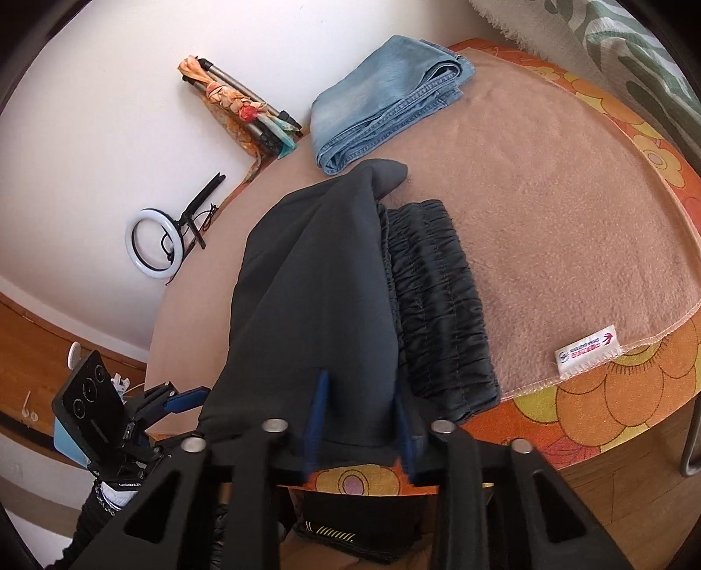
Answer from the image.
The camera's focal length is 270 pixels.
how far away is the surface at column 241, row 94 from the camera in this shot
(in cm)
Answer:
35.9 cm from the camera.
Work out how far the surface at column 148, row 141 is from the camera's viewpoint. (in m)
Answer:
It's about 0.439 m away.
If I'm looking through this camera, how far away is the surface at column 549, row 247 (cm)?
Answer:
That's 14.0 cm.
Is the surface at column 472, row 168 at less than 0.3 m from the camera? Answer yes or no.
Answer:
Yes.
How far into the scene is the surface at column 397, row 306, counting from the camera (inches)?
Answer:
It's 6.1 in away.
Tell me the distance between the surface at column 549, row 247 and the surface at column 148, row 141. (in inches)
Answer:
~31.2 in
